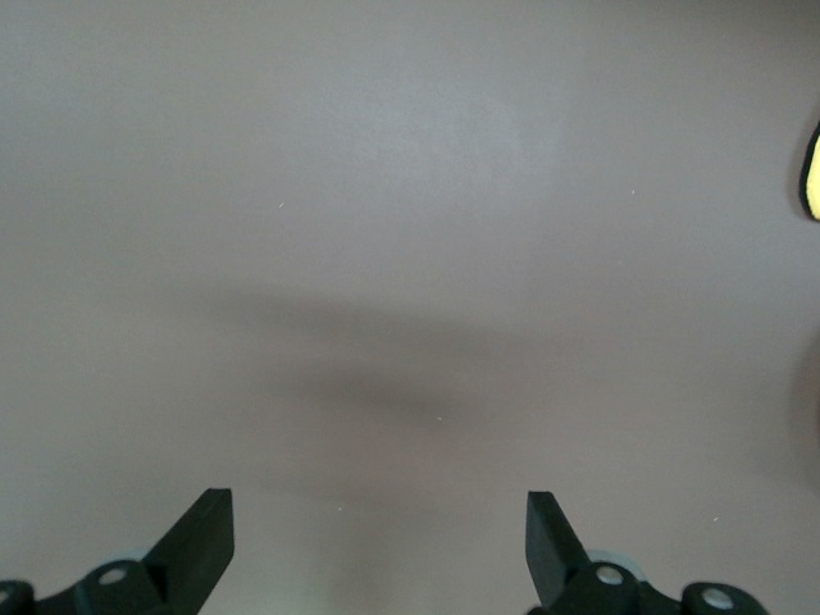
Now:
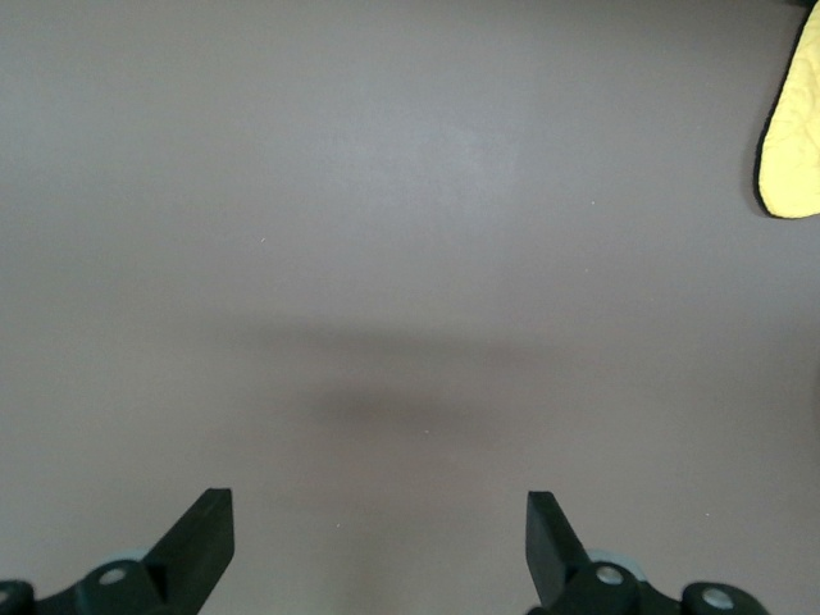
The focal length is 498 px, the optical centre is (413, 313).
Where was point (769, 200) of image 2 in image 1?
[814, 203]
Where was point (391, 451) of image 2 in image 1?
[400, 438]
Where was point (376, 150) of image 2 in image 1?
[409, 117]
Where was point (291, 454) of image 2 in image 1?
[294, 435]
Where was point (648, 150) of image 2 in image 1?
[696, 141]
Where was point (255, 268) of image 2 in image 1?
[269, 235]
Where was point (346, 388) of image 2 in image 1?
[358, 370]
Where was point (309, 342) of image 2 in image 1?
[322, 319]
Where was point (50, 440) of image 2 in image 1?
[33, 405]
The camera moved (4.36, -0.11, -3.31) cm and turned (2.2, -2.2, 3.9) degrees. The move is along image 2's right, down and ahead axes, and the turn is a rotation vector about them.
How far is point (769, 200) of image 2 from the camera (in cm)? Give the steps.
Match in image 1: (814, 203)
Lens distortion: small
With the camera's turn undone = (814, 203) rotated by (-2.2, 2.2, -3.9) degrees = (835, 191)
Shift in x = 835 - 769 = 66 px
Pixels from centre = 835 - 413 = 422 px
Depth = (focal length * move right - pixels from centre * move ahead) / shift = (498 * 4.36 - 422 * (-3.31)) / 66 = (2171.28 - (-1396.82)) / 66 = 3568.1 / 66 = 54.1 cm
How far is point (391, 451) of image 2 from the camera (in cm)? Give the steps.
Match in image 1: (400, 438)
Lens distortion: small
With the camera's turn undone = (400, 438) rotated by (-2.2, 2.2, -3.9) degrees = (428, 458)
Shift in x = 428 - 391 = 37 px
Pixels from centre = 428 - 413 = 15 px
Depth = (focal length * move right - pixels from centre * move ahead) / shift = (498 * 4.36 - 15 * (-3.31)) / 37 = (2171.28 - (-49.65)) / 37 = 2220.93 / 37 = 60.0 cm
